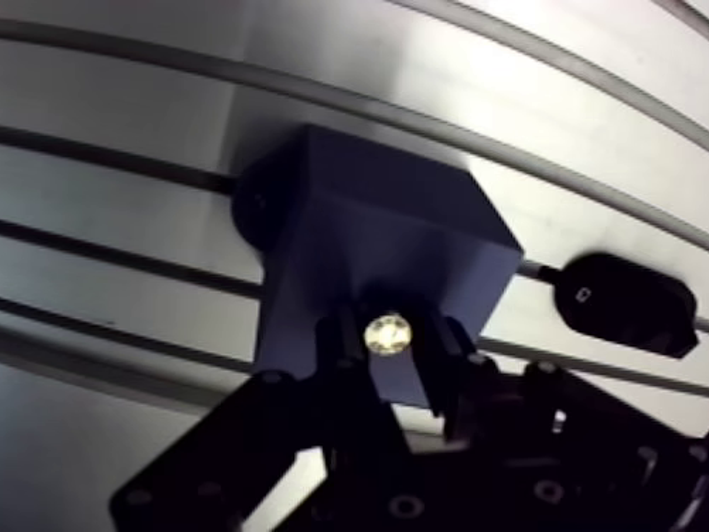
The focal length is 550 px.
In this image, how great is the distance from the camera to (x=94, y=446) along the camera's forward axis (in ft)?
0.964

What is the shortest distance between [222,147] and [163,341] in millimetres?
118

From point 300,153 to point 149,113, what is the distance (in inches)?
2.62

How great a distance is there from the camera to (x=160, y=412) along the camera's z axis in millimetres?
280

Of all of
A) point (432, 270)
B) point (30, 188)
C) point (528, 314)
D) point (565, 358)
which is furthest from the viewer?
point (565, 358)

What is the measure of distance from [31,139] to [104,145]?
0.039m

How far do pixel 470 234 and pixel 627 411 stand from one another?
0.251 feet

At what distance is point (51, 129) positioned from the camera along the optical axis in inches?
8.03

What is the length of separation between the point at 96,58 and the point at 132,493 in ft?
0.579

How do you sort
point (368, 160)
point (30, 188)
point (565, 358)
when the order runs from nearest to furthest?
point (368, 160), point (30, 188), point (565, 358)

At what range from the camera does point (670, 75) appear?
214 mm

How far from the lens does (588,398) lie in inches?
4.86

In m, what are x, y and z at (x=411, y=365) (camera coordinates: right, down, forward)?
(0.021, 0.036, 0.193)

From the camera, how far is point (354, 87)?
8.25 inches

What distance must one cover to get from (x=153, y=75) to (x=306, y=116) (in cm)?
6.5

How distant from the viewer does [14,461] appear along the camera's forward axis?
11.87 inches

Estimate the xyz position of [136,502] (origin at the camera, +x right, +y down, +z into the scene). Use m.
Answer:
(-0.038, 0.043, 0.084)

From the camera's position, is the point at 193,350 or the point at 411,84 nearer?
the point at 411,84

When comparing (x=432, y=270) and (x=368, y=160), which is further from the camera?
(x=368, y=160)

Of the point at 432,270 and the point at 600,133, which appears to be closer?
the point at 432,270

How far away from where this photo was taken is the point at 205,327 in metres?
0.266

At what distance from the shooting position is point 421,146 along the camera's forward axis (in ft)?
0.740

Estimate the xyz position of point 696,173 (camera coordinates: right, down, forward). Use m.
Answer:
(0.182, -0.048, 0.242)
